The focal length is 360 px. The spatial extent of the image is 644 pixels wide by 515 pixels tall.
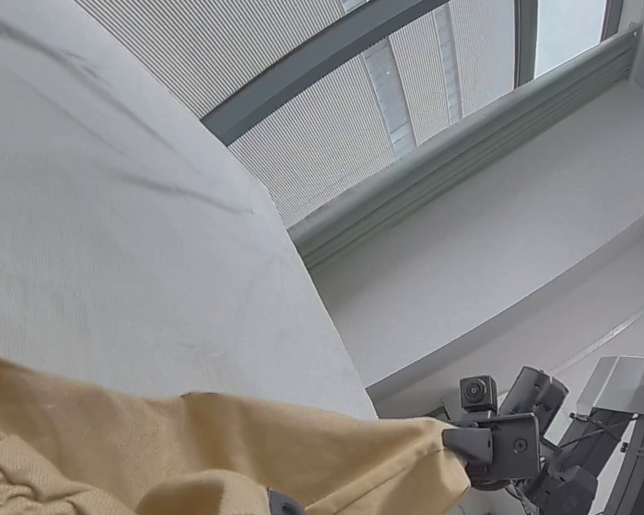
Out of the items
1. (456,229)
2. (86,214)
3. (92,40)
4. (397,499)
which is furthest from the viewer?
(456,229)

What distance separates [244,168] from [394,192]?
35.41 inches

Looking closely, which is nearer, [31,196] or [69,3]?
[31,196]

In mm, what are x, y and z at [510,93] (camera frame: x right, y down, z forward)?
(1066, -922, 1891)

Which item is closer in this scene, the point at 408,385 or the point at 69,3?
the point at 69,3

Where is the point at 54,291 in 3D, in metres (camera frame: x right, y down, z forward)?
(-0.203, 0.021, 0.228)

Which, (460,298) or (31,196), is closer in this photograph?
(31,196)

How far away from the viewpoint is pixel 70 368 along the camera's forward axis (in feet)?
0.669

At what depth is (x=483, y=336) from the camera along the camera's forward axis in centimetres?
218.3

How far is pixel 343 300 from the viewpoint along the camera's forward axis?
214.9cm

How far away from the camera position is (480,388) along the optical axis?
0.309 m

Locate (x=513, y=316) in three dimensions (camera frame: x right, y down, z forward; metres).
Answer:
(1.181, 0.325, 2.112)

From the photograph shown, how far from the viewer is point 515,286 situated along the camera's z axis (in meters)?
1.927

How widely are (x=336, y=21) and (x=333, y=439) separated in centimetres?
155.4

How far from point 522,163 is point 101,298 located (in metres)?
2.419

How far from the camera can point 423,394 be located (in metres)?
2.435

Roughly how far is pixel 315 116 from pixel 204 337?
1346 mm

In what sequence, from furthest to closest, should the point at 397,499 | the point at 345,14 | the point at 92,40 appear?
the point at 345,14 > the point at 92,40 > the point at 397,499

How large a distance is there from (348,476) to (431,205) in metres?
2.136

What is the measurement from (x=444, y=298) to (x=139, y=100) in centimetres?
178.9

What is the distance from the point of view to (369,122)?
1698 millimetres

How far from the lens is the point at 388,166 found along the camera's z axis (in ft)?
6.478

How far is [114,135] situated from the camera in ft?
1.557
